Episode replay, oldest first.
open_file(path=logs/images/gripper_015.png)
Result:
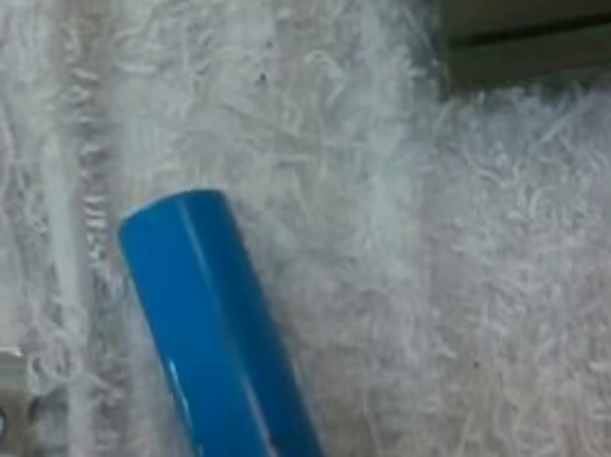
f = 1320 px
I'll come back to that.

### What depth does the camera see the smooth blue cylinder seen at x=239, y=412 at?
0.19 m

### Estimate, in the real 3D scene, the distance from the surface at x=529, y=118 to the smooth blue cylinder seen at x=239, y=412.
0.06 m

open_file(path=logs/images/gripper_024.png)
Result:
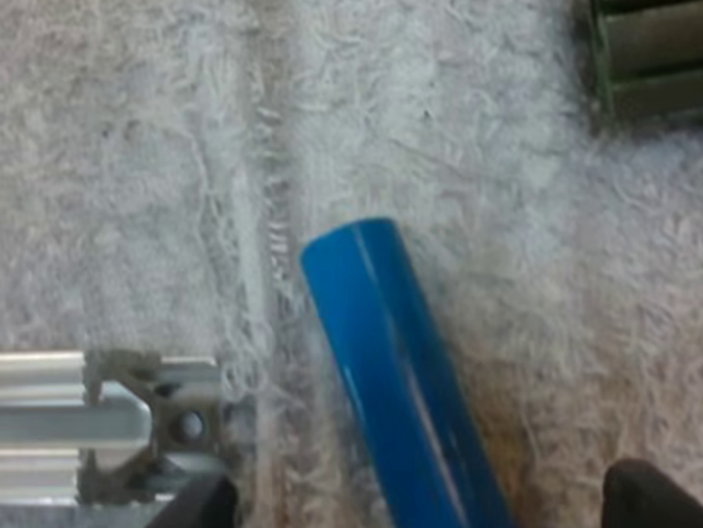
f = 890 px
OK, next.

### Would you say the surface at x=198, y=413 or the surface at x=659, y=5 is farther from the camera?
the surface at x=198, y=413

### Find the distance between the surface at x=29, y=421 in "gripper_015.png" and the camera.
0.20 m

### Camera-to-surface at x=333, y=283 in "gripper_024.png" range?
0.15 m

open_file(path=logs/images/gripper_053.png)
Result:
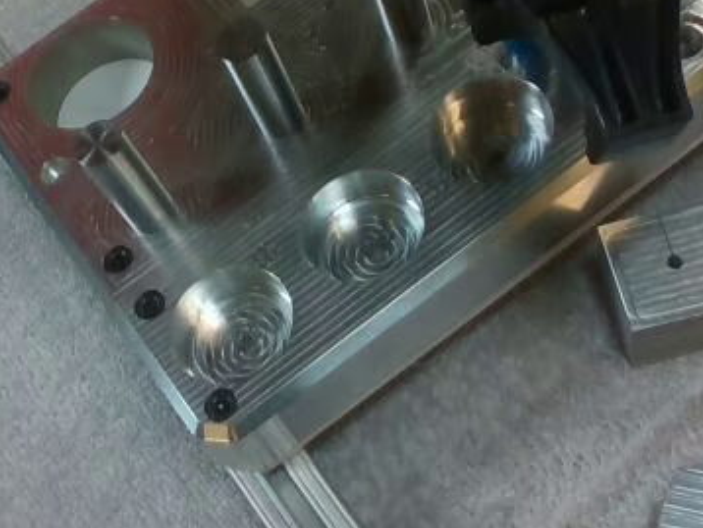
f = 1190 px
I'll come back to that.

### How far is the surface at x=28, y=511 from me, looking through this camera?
0.43 m

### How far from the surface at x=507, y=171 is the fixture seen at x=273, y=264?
0.08 m

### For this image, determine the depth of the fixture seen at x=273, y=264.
0.38 m

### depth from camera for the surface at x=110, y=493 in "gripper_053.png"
0.42 m

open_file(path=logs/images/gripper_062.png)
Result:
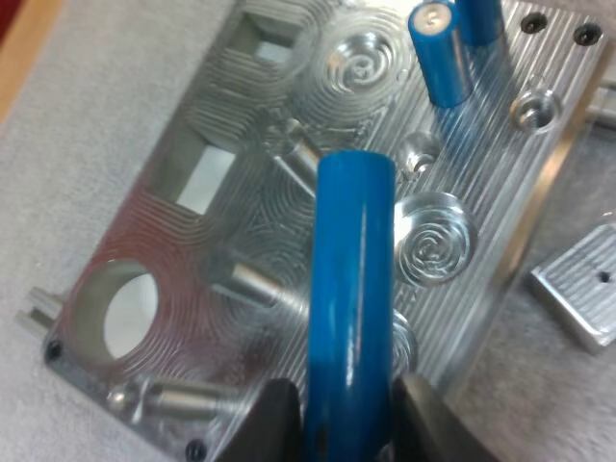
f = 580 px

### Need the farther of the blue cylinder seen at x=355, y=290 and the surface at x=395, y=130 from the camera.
the surface at x=395, y=130

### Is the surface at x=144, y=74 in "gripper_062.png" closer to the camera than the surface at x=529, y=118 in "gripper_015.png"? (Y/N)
N

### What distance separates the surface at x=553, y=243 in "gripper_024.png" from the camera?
0.15 m

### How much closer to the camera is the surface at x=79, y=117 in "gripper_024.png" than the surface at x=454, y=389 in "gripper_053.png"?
0.23 m

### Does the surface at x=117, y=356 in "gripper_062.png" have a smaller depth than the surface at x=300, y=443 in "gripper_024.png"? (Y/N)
N

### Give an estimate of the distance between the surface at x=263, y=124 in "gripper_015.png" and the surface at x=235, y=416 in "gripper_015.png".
0.05 m

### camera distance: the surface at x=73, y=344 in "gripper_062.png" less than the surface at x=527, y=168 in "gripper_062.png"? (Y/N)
N

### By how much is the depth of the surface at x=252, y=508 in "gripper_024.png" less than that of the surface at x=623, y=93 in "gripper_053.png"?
0.12 m

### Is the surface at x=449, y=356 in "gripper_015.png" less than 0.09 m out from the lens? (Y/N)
N

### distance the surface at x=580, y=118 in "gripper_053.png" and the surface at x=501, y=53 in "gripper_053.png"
0.04 m

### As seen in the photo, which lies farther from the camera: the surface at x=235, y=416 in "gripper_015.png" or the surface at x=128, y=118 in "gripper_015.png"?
the surface at x=128, y=118 in "gripper_015.png"

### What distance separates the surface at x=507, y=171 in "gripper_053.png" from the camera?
0.38 m

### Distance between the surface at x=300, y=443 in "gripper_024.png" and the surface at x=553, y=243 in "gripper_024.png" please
0.06 m

